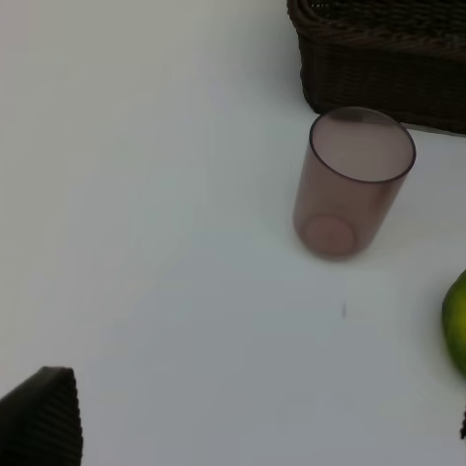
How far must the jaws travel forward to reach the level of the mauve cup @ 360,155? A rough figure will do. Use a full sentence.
The approach-axis offset between the TCP and the mauve cup @ 360,155 is 29 cm.
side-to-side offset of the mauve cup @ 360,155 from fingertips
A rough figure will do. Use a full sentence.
To be in line with the mauve cup @ 360,155, the fingertips should slide 7 cm right.
